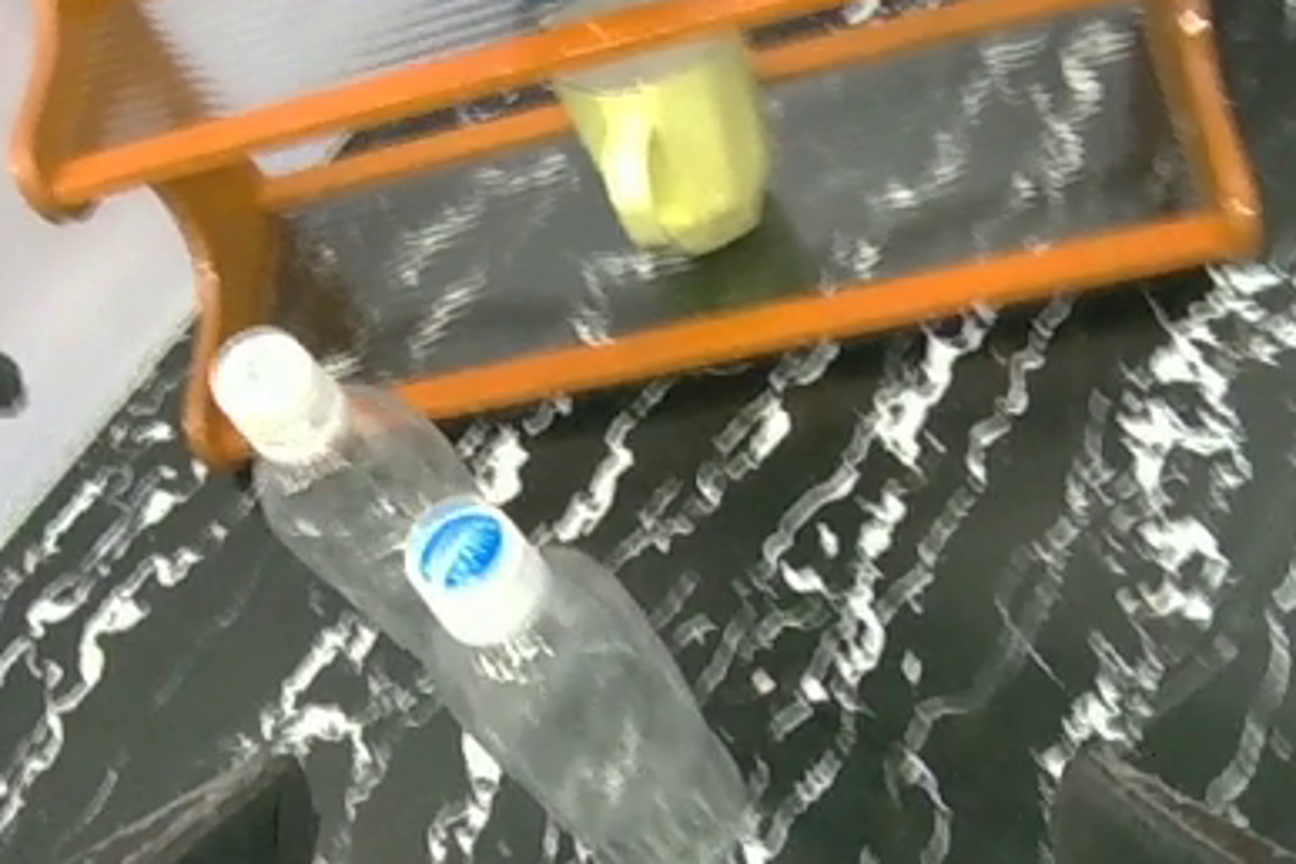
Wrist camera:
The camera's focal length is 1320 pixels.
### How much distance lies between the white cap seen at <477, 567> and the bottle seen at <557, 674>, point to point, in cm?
4.7 cm

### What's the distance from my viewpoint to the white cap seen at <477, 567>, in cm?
32.8 cm

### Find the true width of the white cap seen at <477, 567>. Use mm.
38 mm

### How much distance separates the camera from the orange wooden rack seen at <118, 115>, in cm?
57.1 cm

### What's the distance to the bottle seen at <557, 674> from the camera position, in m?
0.361 m

